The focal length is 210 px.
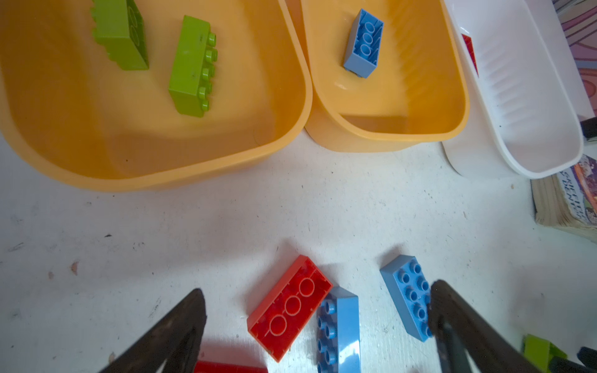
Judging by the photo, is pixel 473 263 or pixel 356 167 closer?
pixel 356 167

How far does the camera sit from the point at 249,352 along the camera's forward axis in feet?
0.539

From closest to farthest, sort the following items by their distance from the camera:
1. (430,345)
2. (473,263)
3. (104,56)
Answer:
1. (104,56)
2. (430,345)
3. (473,263)

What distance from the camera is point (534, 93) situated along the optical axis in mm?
283

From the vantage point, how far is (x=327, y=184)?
21.2 cm

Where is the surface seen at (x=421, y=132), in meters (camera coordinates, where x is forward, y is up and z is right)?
(0.233, 0.052, 0.134)

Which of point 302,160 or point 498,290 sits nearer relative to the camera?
point 302,160

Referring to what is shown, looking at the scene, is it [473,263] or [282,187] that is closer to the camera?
[282,187]

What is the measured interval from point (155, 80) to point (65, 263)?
0.144 m

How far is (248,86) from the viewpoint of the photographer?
0.664 ft

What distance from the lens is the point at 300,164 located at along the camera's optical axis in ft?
0.681

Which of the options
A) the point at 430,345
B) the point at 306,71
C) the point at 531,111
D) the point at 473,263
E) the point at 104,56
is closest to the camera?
the point at 306,71

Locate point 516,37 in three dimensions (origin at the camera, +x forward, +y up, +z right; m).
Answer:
(0.288, 0.187, 0.298)

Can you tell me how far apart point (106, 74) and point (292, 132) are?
164 mm

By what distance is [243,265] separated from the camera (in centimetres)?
17.5

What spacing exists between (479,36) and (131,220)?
49.6 centimetres

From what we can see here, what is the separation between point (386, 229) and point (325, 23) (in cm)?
23.3

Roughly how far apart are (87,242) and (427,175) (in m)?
0.326

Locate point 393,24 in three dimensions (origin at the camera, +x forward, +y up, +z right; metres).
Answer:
(0.274, 0.194, 0.121)

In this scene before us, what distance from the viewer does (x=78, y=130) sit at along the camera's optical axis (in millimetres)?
137

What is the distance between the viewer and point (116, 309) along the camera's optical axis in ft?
0.478

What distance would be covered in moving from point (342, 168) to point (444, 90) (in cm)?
13.1

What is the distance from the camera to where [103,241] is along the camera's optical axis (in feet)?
0.494
